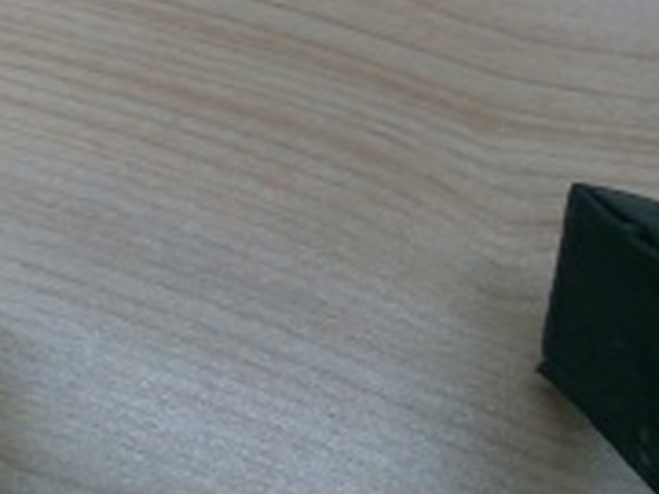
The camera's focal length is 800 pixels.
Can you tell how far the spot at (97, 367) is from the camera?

107 millimeters.

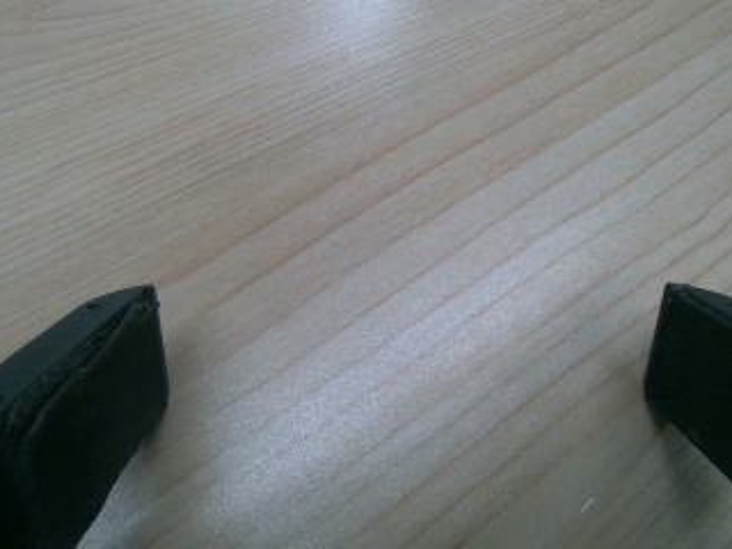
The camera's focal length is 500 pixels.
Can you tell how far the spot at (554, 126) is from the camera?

130 millimeters.

